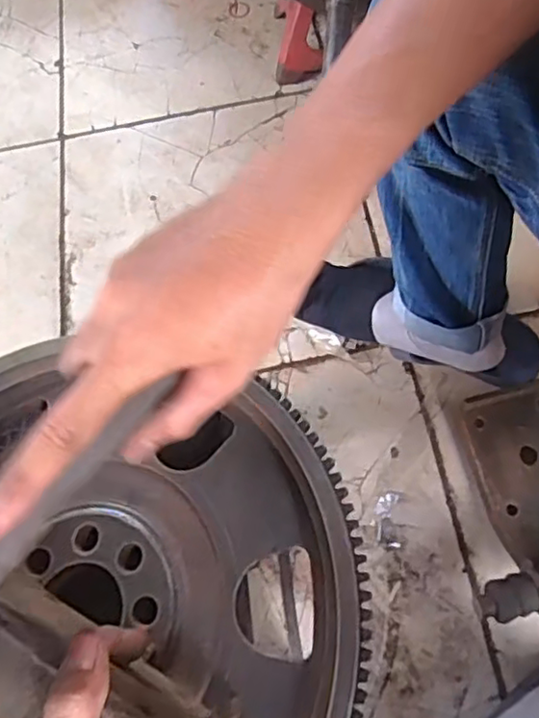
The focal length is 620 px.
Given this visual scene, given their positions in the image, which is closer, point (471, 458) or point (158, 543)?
point (158, 543)

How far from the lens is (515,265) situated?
0.723m

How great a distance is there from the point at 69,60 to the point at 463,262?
2.468 feet

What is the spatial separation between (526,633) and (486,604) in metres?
0.076

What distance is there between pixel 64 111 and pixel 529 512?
821 millimetres

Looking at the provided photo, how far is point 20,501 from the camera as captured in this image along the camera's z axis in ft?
0.829

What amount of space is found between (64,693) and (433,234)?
377mm

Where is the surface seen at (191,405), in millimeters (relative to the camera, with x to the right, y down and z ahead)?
(-32, 15, 279)

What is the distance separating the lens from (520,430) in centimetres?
68.3

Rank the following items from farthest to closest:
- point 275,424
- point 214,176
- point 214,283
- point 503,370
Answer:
point 214,176
point 503,370
point 275,424
point 214,283

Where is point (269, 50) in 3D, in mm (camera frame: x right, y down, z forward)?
(0, -487, 894)

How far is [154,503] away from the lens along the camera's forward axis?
16.25 inches

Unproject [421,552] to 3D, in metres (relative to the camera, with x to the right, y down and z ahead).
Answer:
(0.162, 0.188, 0.687)

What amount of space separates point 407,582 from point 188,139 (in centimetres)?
63.1

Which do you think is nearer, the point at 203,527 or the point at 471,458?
the point at 203,527

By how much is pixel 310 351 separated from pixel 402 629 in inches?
11.67

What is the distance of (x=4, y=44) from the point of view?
954 mm

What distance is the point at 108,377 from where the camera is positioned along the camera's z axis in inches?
9.79

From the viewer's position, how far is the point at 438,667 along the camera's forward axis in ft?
2.139

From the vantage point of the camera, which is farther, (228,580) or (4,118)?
(4,118)

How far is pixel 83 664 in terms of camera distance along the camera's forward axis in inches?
10.98

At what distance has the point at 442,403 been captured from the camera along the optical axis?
71.5cm

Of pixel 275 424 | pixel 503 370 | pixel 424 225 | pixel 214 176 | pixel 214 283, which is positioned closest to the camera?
pixel 214 283
